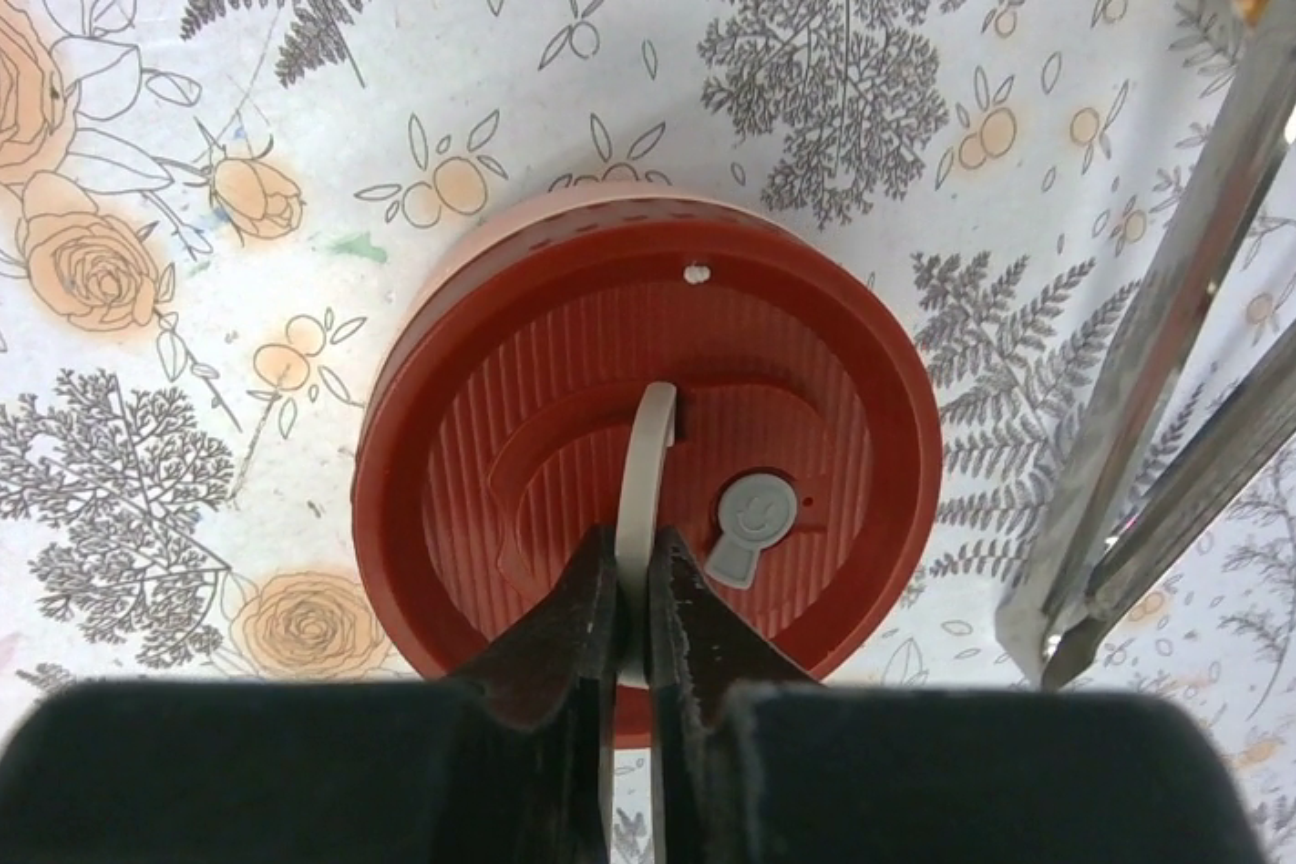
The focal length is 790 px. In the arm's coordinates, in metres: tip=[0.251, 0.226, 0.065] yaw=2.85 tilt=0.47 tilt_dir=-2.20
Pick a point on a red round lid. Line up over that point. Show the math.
Red round lid: pixel (617, 296)
Going straight down, the gripper lands at: (595, 413)
Offset right in the picture: about -0.001 m
Offset up in the picture: about 0.047 m
Picture right, in the arm's axes = (cos(yaw), sin(yaw)) = (cos(2.85), sin(2.85)) = (-0.958, 0.287)
Picture up, in the arm's axes = (-sin(yaw), cos(yaw)) = (-0.287, -0.958)
Move = offset right * picture right + offset up * picture up = -0.001 * (-0.958, 0.287) + 0.047 * (-0.287, -0.958) = (-0.013, -0.045) m
Target = tip + move = (0.251, 0.226) + (-0.013, -0.045) = (0.238, 0.181) m
Length of the move = sqrt((-0.013)^2 + (-0.045)^2) = 0.047 m
Lined up to begin with (within 0.02 m)? 0.047 >= 0.02, so no
